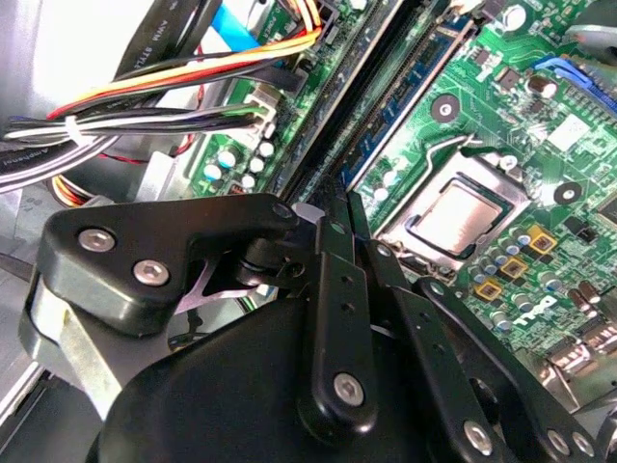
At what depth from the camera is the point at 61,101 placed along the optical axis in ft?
0.599

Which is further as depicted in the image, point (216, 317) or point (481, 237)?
point (216, 317)

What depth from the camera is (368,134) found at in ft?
0.531

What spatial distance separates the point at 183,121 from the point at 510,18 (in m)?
0.124

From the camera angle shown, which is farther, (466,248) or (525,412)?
(466,248)

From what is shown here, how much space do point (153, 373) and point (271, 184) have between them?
4.56 inches

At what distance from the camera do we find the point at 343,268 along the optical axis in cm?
10.0

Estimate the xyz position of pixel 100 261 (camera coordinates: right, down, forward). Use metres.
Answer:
(-0.039, 0.006, 0.072)

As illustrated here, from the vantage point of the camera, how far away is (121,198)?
20.8 centimetres

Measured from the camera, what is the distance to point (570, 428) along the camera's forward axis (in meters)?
0.087

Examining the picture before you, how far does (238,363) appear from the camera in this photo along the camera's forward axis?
0.070 m

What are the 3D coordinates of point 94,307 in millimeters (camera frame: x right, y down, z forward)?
(-40, 15, 72)

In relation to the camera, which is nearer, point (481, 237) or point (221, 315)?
point (481, 237)

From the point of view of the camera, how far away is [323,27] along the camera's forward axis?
0.124 meters

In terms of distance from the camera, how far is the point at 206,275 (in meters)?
0.105

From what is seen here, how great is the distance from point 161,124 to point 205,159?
60 millimetres

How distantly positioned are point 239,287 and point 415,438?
63mm
